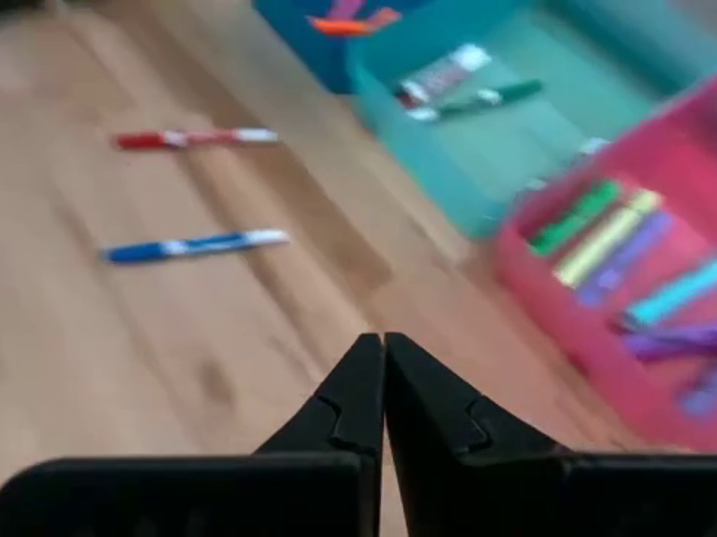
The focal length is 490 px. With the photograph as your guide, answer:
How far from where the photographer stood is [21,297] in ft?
1.145

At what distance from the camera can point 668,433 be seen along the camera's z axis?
31.0 cm

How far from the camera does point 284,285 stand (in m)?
0.364

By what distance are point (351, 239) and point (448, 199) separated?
8.1cm

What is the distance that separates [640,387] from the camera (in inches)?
12.13

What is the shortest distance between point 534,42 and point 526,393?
13.47 inches

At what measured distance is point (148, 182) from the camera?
0.396m

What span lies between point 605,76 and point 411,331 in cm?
31.9

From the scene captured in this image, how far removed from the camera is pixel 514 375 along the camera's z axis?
0.344 meters

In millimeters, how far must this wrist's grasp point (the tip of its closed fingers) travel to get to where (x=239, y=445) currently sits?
243

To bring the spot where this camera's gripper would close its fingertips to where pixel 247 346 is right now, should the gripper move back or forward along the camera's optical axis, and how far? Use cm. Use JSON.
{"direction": "forward", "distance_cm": 23.4}

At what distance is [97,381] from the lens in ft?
1.072

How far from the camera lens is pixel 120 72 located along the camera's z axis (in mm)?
446

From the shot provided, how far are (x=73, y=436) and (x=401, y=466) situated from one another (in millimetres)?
307

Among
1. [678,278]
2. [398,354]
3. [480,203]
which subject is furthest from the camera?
[678,278]

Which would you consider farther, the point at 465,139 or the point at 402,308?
the point at 465,139

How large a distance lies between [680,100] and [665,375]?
0.663 ft

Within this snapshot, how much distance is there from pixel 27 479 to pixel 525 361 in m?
0.349

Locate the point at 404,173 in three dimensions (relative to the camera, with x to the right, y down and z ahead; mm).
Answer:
(38, -80, 411)

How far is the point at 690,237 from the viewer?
39.5cm

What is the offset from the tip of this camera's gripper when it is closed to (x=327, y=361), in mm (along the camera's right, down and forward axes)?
(-28, 47, 232)

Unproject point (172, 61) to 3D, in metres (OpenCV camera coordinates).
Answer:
(-0.178, -0.198, 0.454)

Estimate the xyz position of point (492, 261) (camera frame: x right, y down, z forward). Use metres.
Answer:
(0.103, -0.005, 0.381)

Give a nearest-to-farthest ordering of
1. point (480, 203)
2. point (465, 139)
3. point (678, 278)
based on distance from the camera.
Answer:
point (480, 203) → point (678, 278) → point (465, 139)

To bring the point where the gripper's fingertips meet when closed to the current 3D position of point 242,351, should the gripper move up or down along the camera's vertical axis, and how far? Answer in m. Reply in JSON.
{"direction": "down", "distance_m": 0.040}

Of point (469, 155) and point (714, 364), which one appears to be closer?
point (714, 364)
